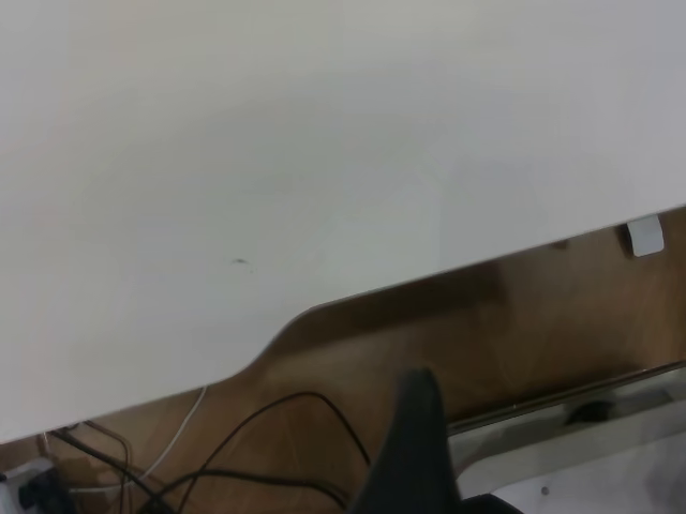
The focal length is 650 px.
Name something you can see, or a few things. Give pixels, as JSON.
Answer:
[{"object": "small white tag", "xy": [643, 235]}]

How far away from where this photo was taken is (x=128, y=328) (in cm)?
34.4

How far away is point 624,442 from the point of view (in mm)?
859

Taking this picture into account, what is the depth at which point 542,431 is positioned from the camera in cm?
91.9

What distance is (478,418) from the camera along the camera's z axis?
3.058ft

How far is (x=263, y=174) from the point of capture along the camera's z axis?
368 mm

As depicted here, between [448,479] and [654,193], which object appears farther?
[654,193]

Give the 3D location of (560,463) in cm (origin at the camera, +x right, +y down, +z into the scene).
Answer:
(27.0, 25.6, 85.3)

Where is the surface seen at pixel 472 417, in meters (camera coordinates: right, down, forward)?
(0.173, 0.218, 0.940)

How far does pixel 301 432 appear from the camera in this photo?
2.979ft

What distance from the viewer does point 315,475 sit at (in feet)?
2.960

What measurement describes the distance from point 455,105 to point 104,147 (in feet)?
0.653

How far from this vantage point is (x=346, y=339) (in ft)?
3.050

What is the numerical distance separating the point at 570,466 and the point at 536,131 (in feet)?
1.953

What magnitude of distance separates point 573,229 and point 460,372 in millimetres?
605

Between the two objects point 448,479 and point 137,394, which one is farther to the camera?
point 137,394

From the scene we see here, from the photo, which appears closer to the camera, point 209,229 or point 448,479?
point 448,479

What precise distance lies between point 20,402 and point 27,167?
0.125m
